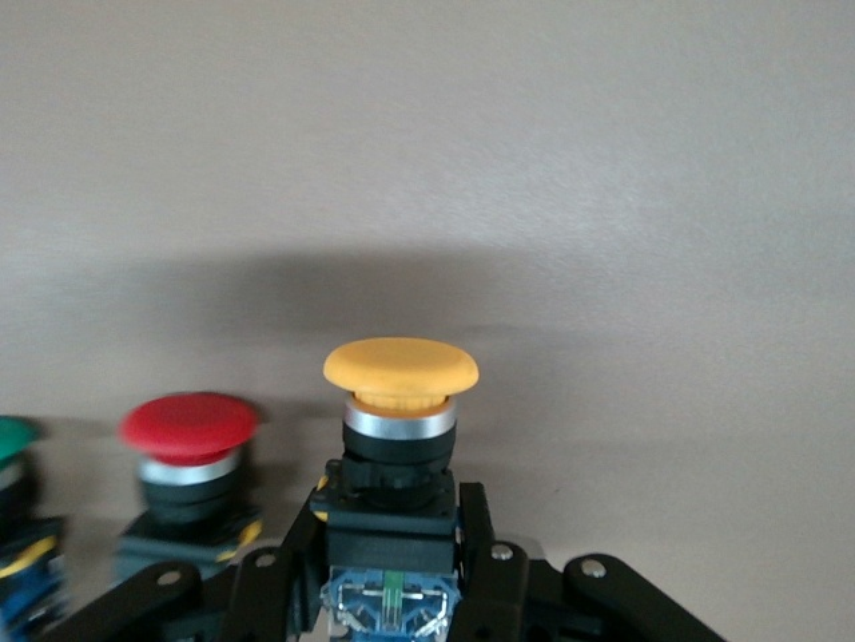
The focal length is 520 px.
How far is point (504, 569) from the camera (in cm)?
11.0
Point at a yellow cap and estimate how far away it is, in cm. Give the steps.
Location: (393, 373)
Edges: (325, 375), (477, 375)
Size in the image = 477 - 325 = 152 px
Real size ~ 3.9 cm
Depth = focal length * real size / size in the image = 520 * 3.9 / 152 = 13.3 cm
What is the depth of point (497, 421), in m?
0.18
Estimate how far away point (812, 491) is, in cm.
17.9
